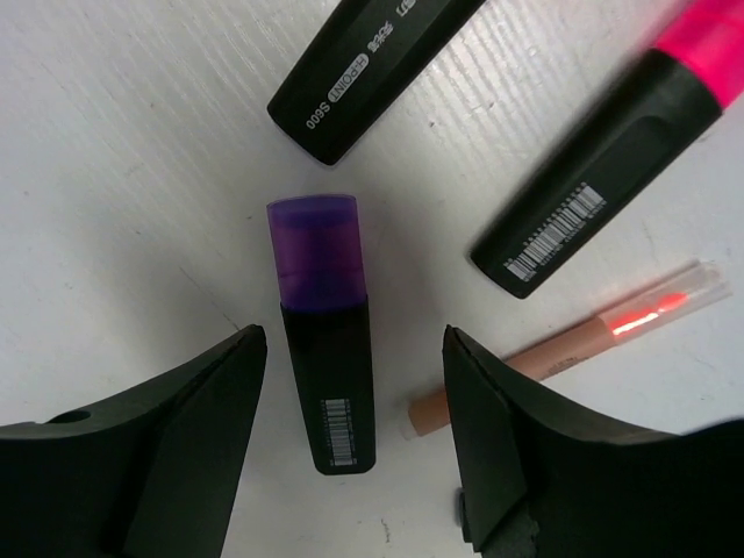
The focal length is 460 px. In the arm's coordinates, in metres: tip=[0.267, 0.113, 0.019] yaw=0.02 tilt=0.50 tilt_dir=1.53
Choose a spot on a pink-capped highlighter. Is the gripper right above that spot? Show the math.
Pink-capped highlighter: at (682, 84)
Going straight down, the gripper lands at: (353, 336)
Offset right in the image: about 0.085 m
Offset up in the image: about 0.076 m
Image right, in the arm's axes = (cos(yaw), sin(yaw)) = (cos(0.02), sin(0.02)) = (1.000, 0.020)
Image up, in the arm's axes = (-sin(yaw), cos(yaw)) = (-0.020, 1.000)
Move = offset right * image right + offset up * image up = 0.085 * (1.000, 0.020) + 0.076 * (-0.020, 1.000) = (0.083, 0.078) m
New position = tip + move = (0.267, 0.113) + (0.083, 0.078) = (0.350, 0.191) m
Length of the move = sqrt(0.083^2 + 0.078^2) = 0.114 m
Lined up (within 0.02 m)? 0.114 >= 0.02, so no
